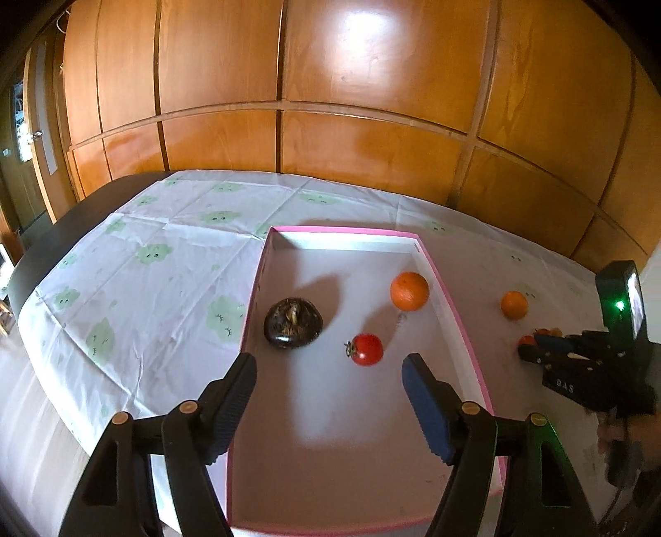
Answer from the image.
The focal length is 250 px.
I'm about to grab the small red tomato. How wide is it, in m? Tell me briefly.
=> 0.028 m
distance camera the orange
I need it in m. Tell me briefly.
=> The depth is 0.229 m.
From this vantage point, how far off is the small red tomato, in m? Tell me briefly.
=> It's about 0.191 m away.
How far is the small red tomato @ (366, 349) to the orange @ (409, 291), in m? Tell me briefly.
=> It comes to 0.075 m.
